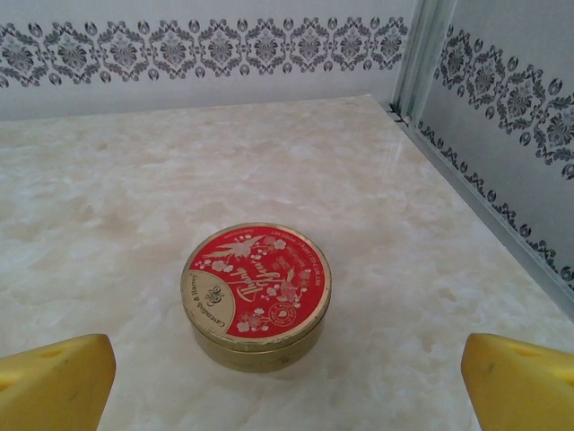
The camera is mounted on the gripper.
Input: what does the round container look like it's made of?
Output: metal, probably tin
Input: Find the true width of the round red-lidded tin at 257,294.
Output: 9.2 centimetres
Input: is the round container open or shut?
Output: it's shut
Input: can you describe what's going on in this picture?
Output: a round red and gold tin sits on a cream, marble-looking surface between two yellow gripper fingers. behind it and to the right are pale walls with dark ornate patterned bands. nothing else is on the surface.
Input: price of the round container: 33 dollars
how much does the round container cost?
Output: it costs 33 dollars.
